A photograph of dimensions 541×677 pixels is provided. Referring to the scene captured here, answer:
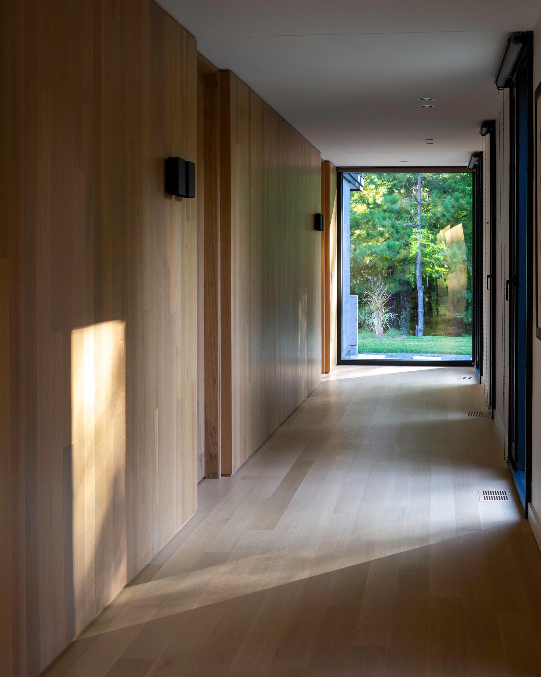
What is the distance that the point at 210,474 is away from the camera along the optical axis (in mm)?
4801

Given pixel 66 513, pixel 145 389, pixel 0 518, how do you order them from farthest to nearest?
pixel 145 389 → pixel 66 513 → pixel 0 518

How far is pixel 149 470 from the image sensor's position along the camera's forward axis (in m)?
3.37

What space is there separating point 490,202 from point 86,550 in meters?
4.91

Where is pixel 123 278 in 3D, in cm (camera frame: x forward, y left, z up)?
(301, 59, 24)

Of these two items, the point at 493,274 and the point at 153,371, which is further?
the point at 493,274

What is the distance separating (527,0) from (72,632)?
10.5 feet

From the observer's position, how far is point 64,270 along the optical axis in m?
2.48

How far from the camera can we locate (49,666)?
96.0 inches

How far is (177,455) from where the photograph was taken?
3.75 m

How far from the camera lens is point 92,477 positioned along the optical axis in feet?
9.05

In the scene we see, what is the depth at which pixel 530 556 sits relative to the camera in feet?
11.2

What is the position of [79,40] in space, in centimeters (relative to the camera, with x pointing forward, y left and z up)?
(258, 66, 102)

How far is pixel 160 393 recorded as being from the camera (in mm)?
3492

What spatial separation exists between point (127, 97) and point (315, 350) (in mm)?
5690

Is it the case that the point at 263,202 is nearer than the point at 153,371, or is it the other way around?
the point at 153,371

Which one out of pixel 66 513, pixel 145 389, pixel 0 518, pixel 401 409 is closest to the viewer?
pixel 0 518

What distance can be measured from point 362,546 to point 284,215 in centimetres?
362

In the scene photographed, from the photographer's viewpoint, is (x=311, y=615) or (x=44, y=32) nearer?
(x=44, y=32)

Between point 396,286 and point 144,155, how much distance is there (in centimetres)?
736

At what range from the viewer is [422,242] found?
33.3ft

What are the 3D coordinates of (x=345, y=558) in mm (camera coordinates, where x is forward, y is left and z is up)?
(3383, -337, -991)

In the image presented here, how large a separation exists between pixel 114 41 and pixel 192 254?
1.28m
